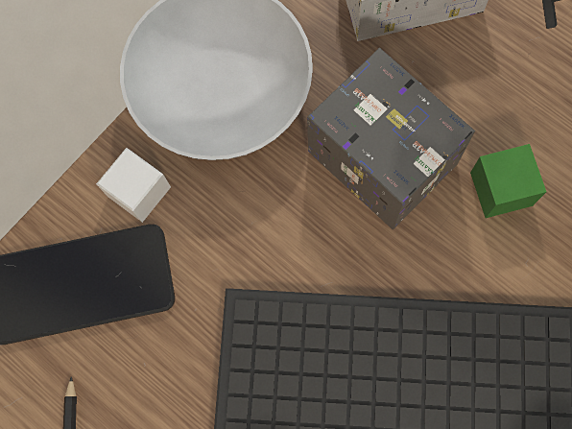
The surface at column 426, row 330 sits 62 centimeters from the camera.
The camera's distance to the surface at column 115, row 97 is greater than its distance to the cube at column 133, row 184 by 73 centimeters.
The bowl at column 216, row 70 lies at roughly 70 centimeters from the camera.
The 3D distance between the cube at column 133, row 184 and the bowl at column 216, row 70 comes to 13 centimeters.
The camera sees the surface at column 154, row 203 at a depth of 67 centimeters.
The camera is separated from the surface at column 169, row 274 by 65 centimeters.
